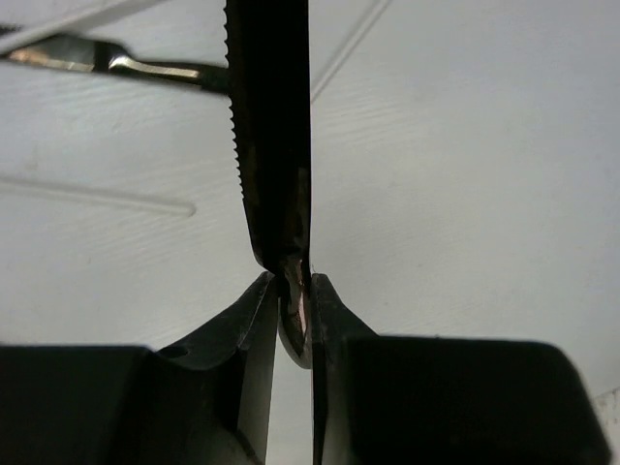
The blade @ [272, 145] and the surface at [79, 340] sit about 22.6 centimeters from each other.
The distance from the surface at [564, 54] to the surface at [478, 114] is 8.4 centimeters.
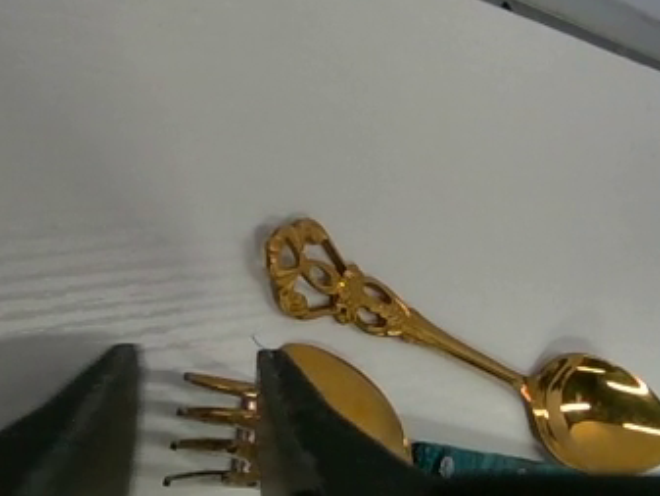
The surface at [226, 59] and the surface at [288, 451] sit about 11.3 centimeters from each other.
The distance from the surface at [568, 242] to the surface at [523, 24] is 8.4 centimeters.
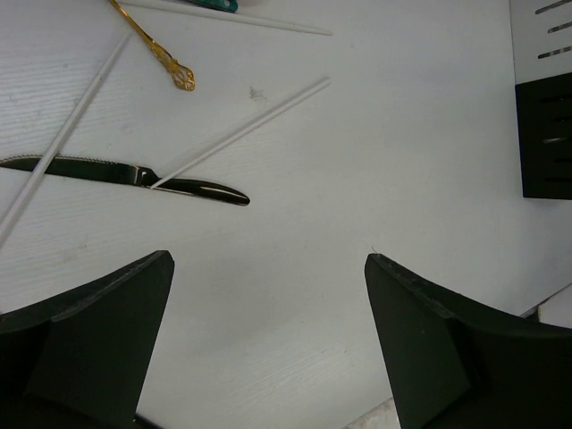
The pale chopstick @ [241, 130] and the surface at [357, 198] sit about 17.0 centimeters from each other.
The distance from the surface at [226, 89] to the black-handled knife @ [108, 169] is 13.7 centimeters.
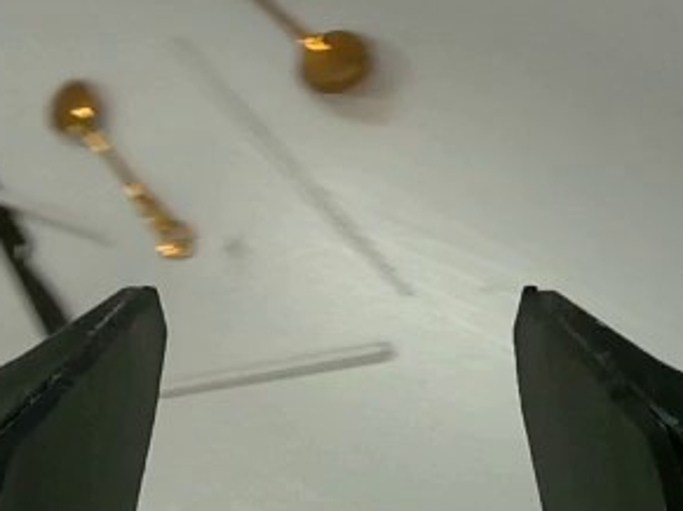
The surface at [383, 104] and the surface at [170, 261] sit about 14.8 centimeters from each other.
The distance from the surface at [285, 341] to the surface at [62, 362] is 37.5 centimeters.
